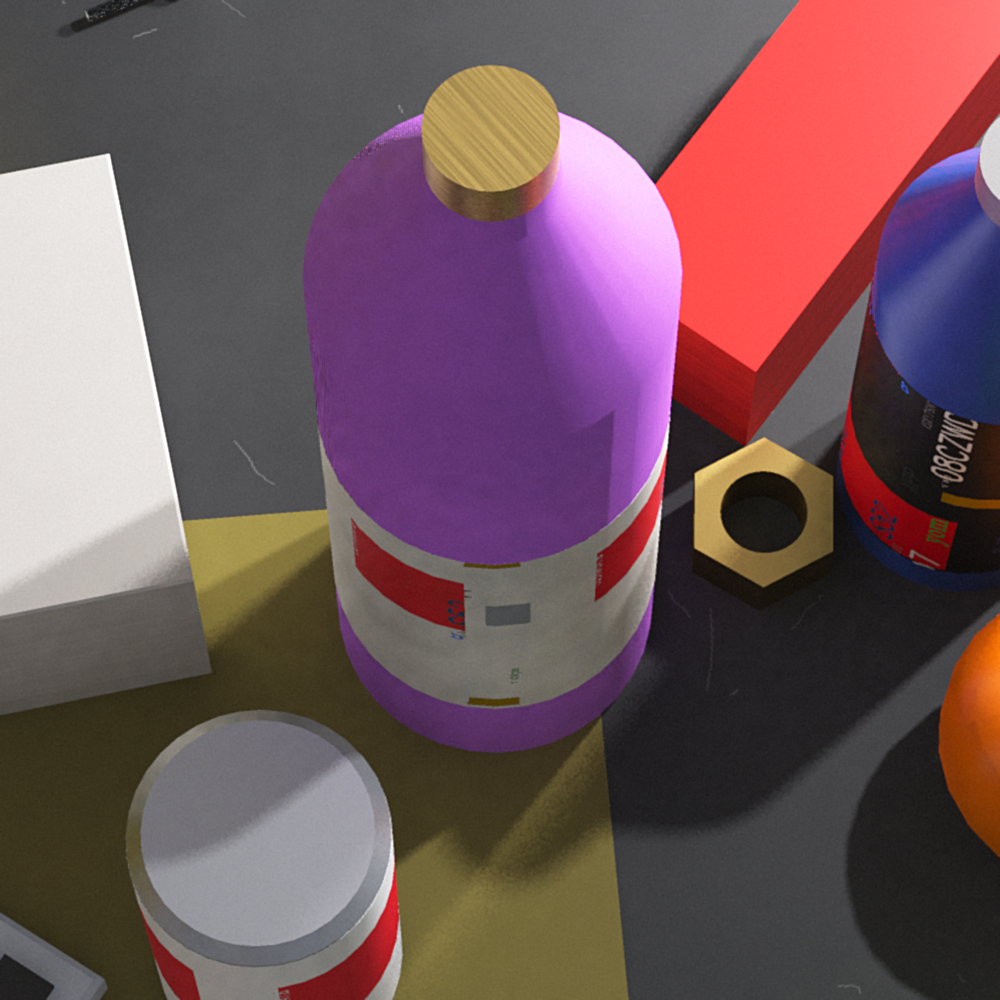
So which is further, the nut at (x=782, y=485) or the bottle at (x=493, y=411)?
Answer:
the nut
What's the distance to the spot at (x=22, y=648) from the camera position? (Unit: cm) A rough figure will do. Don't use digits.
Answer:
one hundred nineteen centimetres
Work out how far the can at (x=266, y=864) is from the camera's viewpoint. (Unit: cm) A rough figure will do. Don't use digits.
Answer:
one hundred ten centimetres
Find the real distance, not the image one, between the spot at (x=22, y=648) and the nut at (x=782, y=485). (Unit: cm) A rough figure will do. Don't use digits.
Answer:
twenty-two centimetres
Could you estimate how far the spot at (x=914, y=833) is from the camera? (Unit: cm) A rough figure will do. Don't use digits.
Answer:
one hundred twenty-three centimetres
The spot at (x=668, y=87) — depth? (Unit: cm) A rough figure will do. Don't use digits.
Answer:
one hundred thirty-one centimetres
